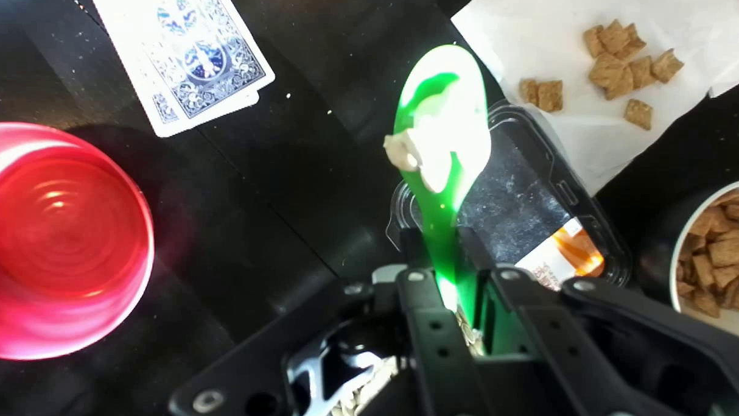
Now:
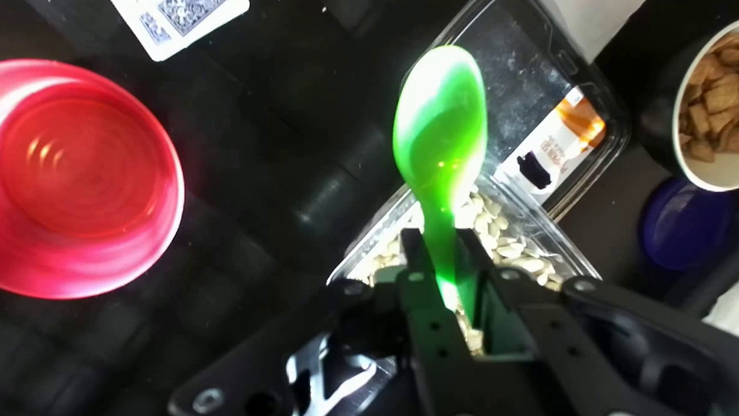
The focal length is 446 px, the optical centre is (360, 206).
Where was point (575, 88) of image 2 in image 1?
[574, 219]
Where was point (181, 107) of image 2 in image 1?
[175, 182]
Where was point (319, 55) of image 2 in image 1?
[317, 152]
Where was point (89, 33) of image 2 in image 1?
[103, 103]
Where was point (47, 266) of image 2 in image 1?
[2, 320]
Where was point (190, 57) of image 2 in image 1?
[193, 138]
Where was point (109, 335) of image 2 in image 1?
[51, 401]
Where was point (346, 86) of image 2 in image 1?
[340, 185]
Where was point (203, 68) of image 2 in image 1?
[203, 149]
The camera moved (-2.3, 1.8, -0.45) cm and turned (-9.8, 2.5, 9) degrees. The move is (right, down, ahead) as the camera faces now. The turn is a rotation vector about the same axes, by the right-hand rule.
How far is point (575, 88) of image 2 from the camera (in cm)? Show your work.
Same point in image 1: (574, 219)
Lens distortion: small
With the camera's turn undone = (574, 219) rotated by (9.8, -2.5, -9) degrees = (547, 111)
Parallax in x = 547 - 575 = -28 px
Pixels from centre = 547 - 360 = 187 px
Depth = (focal length × move right - pixels from centre × move ahead) / parallax = (446 × (-2.3) - 187 × (-0.45)) / (-28) = (-1025.8 - (-84.15)) / (-28) = -941.65 / (-28) = 33.6 cm
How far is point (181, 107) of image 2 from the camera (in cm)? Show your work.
Same point in image 1: (175, 182)
Lens distortion: small
With the camera's turn undone = (175, 182) rotated by (9.8, -2.5, -9) degrees = (140, 135)
Parallax in x = 140 - 181 = -41 px
Pixels from centre = 140 - 360 = -220 px
Depth = (focal length × move right - pixels from centre × move ahead) / parallax = (446 × (-2.3) - (-220) × (-0.45)) / (-41) = (-1025.8 - 99) / (-41) = -1124.8 / (-41) = 27.4 cm
